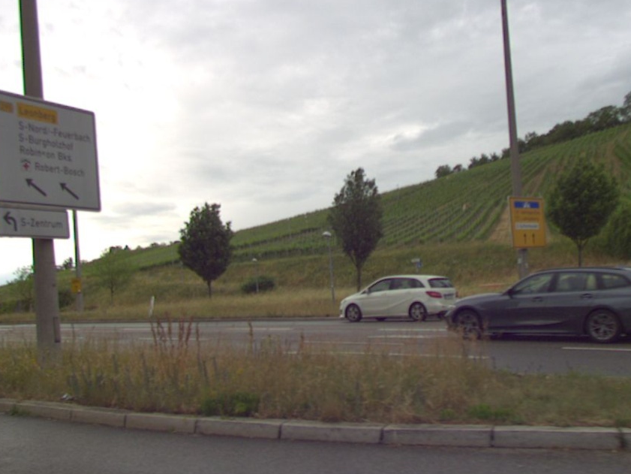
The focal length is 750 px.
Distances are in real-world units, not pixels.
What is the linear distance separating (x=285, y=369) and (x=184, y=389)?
1.29m

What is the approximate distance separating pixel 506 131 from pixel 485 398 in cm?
2070

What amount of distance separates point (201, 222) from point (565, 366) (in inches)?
1610

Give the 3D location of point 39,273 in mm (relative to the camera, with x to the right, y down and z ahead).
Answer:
(-25783, 3285, 69272)

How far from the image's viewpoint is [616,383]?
27.4 feet

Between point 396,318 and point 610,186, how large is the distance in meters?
14.3

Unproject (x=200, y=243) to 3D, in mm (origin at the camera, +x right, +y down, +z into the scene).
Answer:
(-7724, 415, 50061)

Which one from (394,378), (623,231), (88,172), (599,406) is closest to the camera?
(599,406)

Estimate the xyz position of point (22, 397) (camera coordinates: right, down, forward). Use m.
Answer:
(-4.16, 2.20, 10.44)

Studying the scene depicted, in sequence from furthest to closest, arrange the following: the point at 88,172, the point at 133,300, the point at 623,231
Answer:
the point at 133,300 → the point at 623,231 → the point at 88,172

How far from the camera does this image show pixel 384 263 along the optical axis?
7032cm

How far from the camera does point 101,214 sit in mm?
13336

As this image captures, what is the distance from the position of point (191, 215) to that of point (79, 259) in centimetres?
815

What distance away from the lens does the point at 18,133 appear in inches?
484

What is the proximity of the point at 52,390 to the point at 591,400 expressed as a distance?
7.02 metres

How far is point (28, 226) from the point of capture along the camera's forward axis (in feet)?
40.0

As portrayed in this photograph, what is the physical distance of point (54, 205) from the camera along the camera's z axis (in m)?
12.7

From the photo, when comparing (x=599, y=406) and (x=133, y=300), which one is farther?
(x=133, y=300)

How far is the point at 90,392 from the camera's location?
8.99 meters

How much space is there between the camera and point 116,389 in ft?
29.8

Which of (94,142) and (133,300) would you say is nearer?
(94,142)

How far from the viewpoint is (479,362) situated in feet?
28.2

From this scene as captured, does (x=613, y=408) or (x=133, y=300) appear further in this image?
(x=133, y=300)
